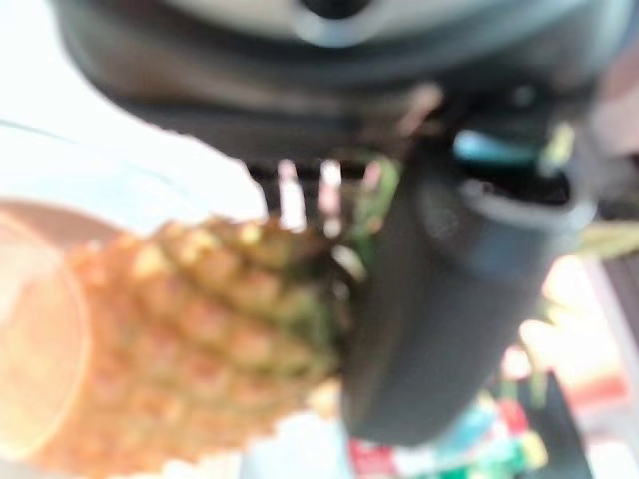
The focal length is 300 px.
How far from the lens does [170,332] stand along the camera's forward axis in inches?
3.11

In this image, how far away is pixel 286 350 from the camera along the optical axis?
0.269 feet

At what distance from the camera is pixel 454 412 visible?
0.207ft

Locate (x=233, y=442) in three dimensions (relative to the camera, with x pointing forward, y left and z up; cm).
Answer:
(9.6, 3.2, -6.0)

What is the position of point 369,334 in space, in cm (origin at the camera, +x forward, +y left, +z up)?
(6.4, -0.8, -1.8)

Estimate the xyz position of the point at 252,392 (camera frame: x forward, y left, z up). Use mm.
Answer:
(86, 23, -40)

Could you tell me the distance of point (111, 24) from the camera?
0.134ft

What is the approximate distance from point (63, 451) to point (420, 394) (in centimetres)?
10.4

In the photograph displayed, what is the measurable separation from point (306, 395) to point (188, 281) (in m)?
0.047

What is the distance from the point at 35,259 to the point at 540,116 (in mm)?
134

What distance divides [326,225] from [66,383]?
0.269 feet

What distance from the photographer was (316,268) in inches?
3.39

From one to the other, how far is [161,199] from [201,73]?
177 mm

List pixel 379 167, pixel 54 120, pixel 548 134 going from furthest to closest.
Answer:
pixel 54 120
pixel 379 167
pixel 548 134

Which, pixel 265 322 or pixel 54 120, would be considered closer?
pixel 265 322

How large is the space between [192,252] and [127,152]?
0.156m

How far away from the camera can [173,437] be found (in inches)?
3.62

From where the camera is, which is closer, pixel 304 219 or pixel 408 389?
pixel 408 389

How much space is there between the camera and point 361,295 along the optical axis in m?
0.071

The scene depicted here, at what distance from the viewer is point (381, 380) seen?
0.063 metres

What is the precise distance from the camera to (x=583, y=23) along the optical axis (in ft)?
0.126

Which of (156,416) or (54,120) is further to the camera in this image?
(54,120)

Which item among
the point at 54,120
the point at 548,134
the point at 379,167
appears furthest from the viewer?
the point at 54,120
